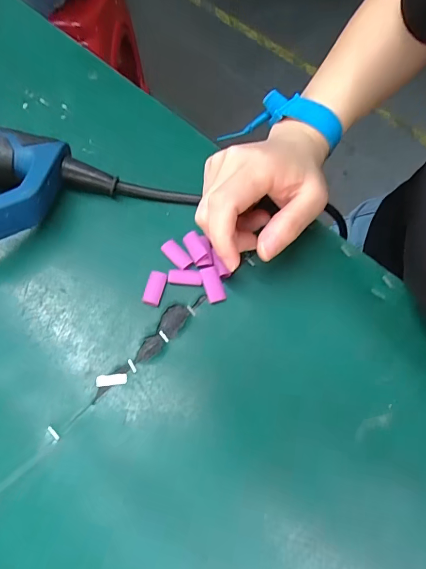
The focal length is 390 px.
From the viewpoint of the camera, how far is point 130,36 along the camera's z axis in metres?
1.06

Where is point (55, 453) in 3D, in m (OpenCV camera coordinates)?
(-0.095, 0.102, 0.232)

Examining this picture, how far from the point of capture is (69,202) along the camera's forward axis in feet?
1.02

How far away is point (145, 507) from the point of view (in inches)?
8.97

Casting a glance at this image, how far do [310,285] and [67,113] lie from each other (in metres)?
0.26

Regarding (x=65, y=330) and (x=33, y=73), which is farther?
(x=33, y=73)

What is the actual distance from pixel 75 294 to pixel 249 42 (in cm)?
149.7

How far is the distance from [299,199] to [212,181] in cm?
6.2

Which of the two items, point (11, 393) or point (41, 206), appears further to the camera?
point (41, 206)

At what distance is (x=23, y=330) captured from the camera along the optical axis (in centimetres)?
26.6

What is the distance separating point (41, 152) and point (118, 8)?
94.3 cm

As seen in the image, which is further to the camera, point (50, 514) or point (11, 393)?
point (11, 393)

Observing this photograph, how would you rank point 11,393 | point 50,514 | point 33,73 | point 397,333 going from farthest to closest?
point 33,73 > point 397,333 > point 11,393 > point 50,514

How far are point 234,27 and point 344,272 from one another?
1503 millimetres

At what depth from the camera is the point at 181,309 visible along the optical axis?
0.28 m

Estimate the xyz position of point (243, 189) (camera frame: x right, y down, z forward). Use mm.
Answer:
(19, -60, 244)

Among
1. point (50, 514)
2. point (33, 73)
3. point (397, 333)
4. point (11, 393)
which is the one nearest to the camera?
point (50, 514)

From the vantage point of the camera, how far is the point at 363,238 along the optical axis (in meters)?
0.47

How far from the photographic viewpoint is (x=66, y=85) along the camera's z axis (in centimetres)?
36.1

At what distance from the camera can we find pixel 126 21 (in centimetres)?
102.2

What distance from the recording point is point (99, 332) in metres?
0.27

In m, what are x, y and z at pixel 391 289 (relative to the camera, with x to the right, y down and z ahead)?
(0.135, 0.003, 0.292)

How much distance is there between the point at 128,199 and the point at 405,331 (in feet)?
0.77
